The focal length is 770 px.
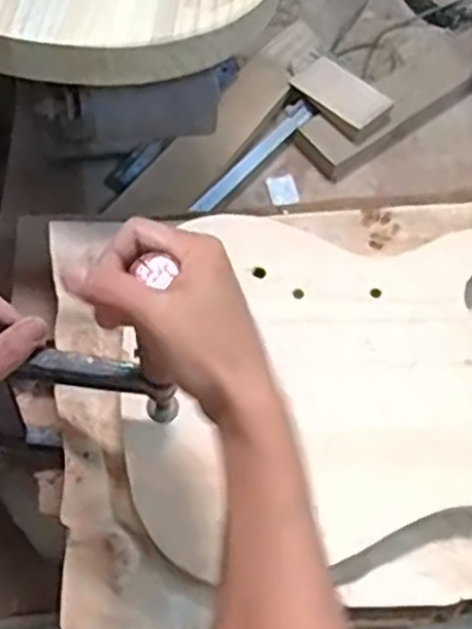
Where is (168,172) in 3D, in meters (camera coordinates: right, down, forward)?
(-0.076, -0.159, 0.849)

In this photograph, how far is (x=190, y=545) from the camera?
563 mm

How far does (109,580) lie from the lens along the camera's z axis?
1.838 ft

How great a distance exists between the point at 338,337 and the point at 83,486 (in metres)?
0.234

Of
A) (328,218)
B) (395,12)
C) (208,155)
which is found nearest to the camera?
(328,218)

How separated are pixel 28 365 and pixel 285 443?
22.9cm

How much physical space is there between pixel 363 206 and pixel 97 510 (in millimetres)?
358

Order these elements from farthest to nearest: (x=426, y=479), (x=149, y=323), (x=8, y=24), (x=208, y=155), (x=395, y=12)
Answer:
(x=395, y=12), (x=208, y=155), (x=426, y=479), (x=8, y=24), (x=149, y=323)

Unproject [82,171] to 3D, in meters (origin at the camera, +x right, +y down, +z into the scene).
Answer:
(-0.177, -0.165, 0.867)

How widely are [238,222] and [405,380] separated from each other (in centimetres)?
18.8

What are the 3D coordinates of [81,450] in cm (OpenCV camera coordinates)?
(-12.0, 10.5, 59.3)

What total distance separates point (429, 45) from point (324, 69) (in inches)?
6.33

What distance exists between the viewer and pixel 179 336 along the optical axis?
0.398m

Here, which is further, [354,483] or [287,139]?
[287,139]

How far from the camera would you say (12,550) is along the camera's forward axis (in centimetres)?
132.4

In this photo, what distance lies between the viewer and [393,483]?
1.972 feet

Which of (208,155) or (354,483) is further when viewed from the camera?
(208,155)

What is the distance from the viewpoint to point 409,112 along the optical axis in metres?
0.927

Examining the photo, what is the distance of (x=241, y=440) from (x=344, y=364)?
9.53 inches

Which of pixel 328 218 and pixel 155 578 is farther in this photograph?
pixel 328 218

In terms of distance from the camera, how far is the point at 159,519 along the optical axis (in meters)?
0.572

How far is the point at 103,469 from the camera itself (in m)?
0.602

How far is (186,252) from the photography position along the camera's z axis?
42.6 cm
